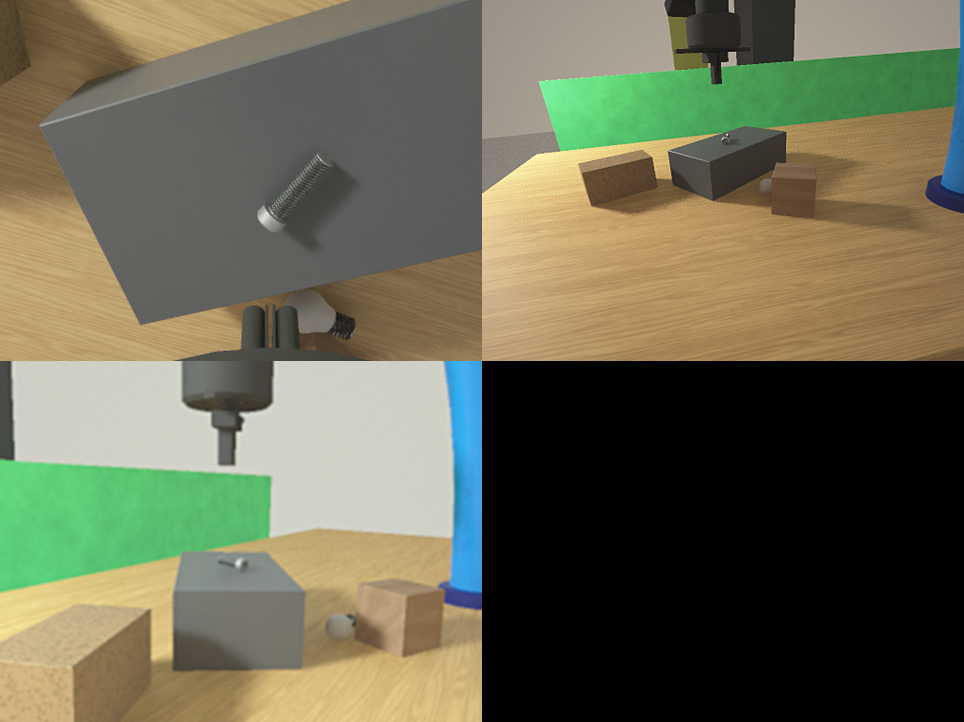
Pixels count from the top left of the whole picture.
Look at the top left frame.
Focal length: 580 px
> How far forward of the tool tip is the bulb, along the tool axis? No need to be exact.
approx. 6 inches
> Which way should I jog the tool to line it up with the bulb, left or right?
right
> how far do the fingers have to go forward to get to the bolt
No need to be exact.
approx. 3 inches
